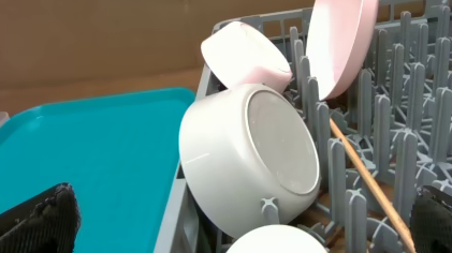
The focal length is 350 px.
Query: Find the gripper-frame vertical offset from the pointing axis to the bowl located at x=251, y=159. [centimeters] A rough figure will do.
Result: Down 6 cm.
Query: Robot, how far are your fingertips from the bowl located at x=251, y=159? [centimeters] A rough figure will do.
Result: 12 cm.
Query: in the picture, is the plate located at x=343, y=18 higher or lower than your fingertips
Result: Higher.
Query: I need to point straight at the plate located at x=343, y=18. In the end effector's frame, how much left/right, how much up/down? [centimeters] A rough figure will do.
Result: Right 12 cm and down 4 cm.
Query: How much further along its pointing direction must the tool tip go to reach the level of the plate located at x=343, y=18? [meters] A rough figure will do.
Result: 0.34 m.
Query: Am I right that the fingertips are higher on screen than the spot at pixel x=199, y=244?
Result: Yes.
